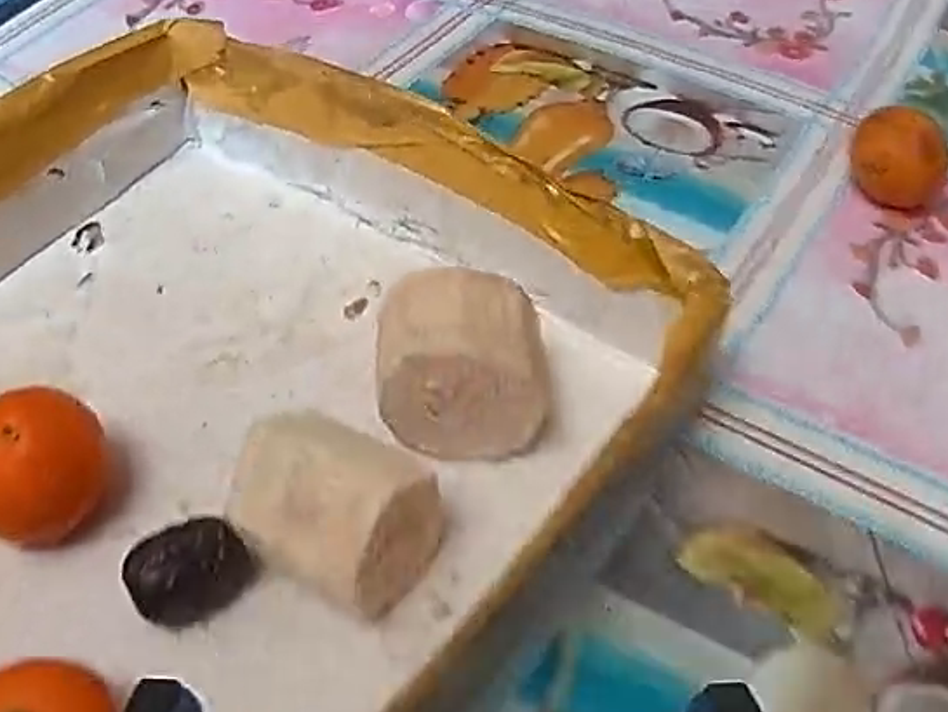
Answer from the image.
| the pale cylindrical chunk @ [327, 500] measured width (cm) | 4.2 |
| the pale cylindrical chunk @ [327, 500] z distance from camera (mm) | 201 |
